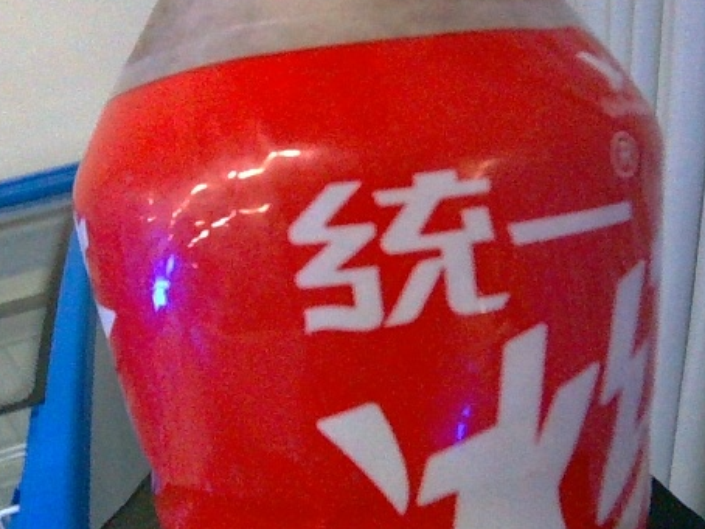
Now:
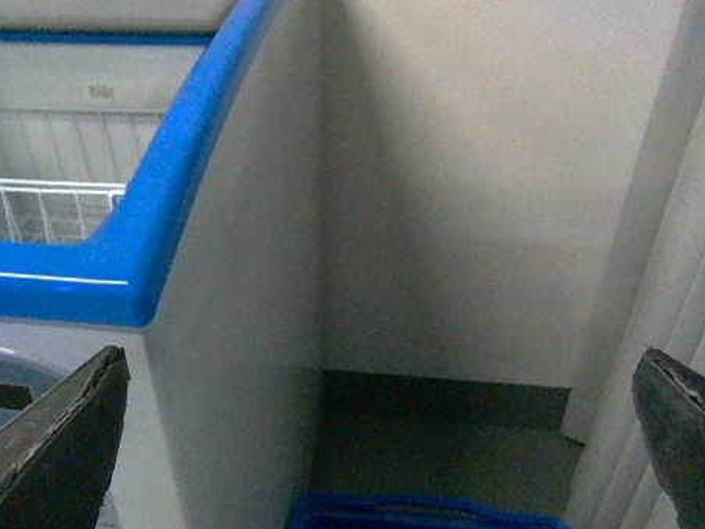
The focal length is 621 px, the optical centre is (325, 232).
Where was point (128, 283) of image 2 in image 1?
out of view
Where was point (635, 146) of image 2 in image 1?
hidden
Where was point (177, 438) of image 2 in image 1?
out of view
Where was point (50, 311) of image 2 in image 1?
out of view
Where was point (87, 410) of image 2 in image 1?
on the gripper
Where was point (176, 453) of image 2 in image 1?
out of view
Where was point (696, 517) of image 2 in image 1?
on the gripper
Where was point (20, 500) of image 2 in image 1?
on the gripper
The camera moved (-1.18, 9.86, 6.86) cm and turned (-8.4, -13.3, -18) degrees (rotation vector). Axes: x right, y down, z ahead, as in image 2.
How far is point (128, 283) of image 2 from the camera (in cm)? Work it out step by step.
Match in image 1: out of view, so can't triangulate
Estimated depth ≈ 26.1 cm
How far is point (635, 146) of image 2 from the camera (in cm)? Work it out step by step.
Match in image 1: hidden, so can't triangulate
Estimated depth ≈ 77.8 cm
